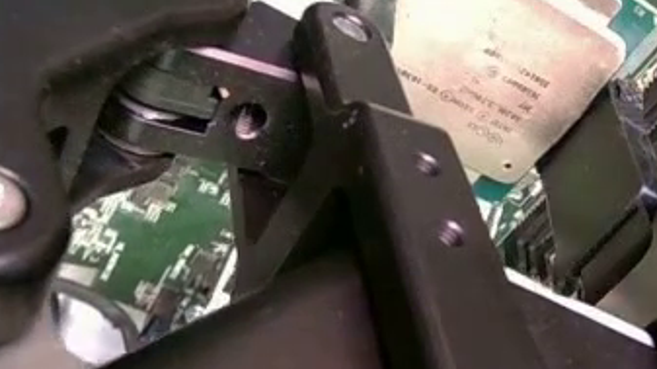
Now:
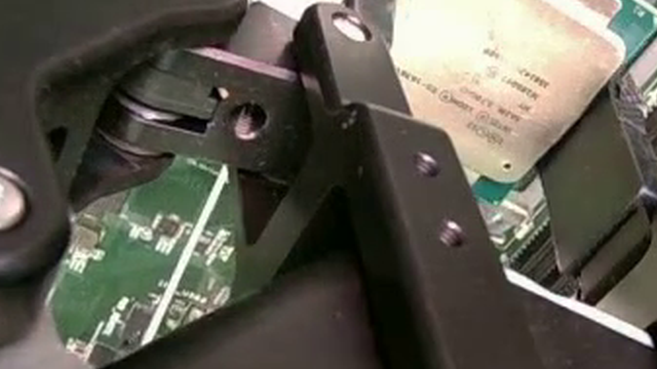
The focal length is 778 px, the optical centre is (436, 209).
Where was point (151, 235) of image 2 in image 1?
[216, 190]
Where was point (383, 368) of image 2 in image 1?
on the gripper
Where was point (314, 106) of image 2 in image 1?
on the gripper
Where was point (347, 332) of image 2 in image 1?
on the gripper
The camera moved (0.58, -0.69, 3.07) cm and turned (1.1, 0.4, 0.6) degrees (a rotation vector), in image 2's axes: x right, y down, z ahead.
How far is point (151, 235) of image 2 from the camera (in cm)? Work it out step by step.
Same point in image 1: (216, 190)
Lens distortion: small
Corrected for the turn = (216, 190) rotated by (-1.1, -0.4, -0.6) degrees = (210, 207)
Parallax in x = 210 - 151 = 59 px
Pixels from centre = 210 - 436 = -226 px
Depth = (focal length · move right - pixels from centre · move ahead) / parallax = (778 · 0.58 - (-226) · 3.07) / 59 = (451.24 - (-693.82)) / 59 = 1145.06 / 59 = 19.4 cm
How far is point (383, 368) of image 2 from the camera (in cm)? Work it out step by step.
Same point in image 1: it moves with the camera, so can't triangulate
Estimated depth ≈ 7.4 cm
